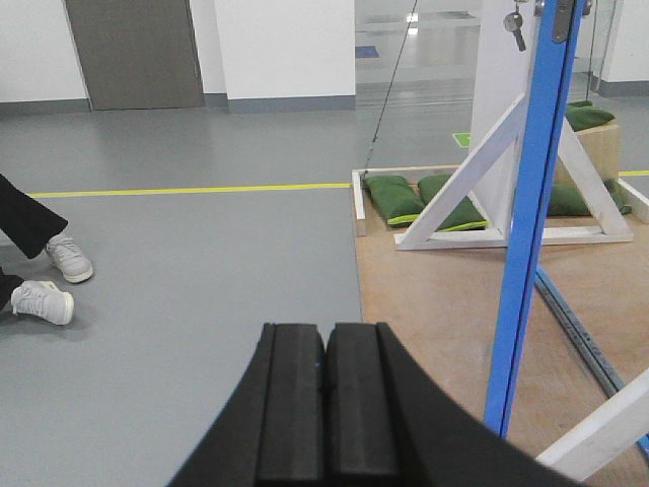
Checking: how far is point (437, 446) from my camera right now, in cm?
7.2
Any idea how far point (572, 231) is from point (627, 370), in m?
0.704
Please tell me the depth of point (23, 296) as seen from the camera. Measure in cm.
156.2
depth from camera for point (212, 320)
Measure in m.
1.590
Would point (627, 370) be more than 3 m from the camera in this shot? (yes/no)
No
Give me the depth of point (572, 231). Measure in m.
1.878
